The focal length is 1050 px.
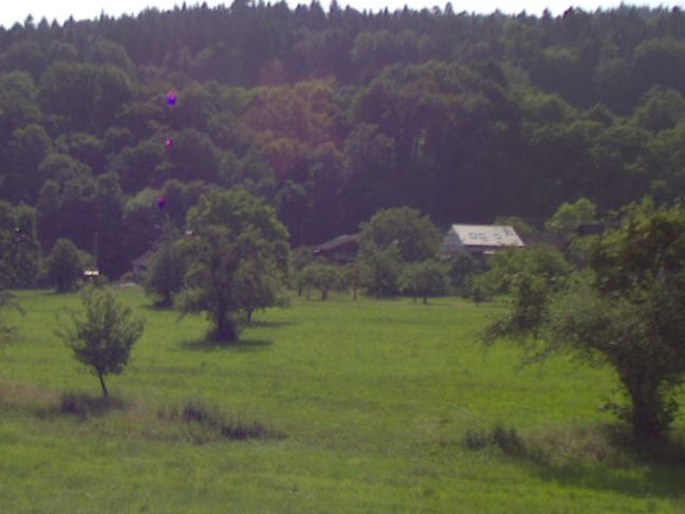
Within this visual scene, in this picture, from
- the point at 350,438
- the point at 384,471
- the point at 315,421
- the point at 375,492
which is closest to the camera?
the point at 375,492

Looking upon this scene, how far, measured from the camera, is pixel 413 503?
87.9 ft

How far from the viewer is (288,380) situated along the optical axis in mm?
52596

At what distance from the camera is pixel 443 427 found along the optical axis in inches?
1543

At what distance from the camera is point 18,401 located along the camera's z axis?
1603 inches

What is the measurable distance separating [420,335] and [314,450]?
48167mm

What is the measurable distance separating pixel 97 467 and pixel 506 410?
19.9m

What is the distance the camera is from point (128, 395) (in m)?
45.6

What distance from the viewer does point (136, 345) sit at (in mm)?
40063

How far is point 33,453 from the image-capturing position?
1232 inches

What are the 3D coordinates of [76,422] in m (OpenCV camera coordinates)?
(-9.50, 5.77, 36.74)

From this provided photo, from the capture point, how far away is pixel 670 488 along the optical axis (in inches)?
1203

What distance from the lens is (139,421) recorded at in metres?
36.3

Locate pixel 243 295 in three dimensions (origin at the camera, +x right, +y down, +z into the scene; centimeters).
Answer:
(-671, 254, 7101)

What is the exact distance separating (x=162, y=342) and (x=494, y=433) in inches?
1683

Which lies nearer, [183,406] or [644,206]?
[644,206]

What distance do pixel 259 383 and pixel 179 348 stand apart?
20.3 metres

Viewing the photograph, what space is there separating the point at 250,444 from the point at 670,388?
1258 centimetres

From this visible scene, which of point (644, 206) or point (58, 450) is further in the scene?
point (644, 206)

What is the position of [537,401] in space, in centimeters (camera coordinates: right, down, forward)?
(804, 603, 4710)

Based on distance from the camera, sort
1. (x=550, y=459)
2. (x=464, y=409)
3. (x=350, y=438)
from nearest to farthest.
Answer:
1. (x=550, y=459)
2. (x=350, y=438)
3. (x=464, y=409)

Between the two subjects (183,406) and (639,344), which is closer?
(639,344)

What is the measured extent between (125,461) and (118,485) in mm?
3391
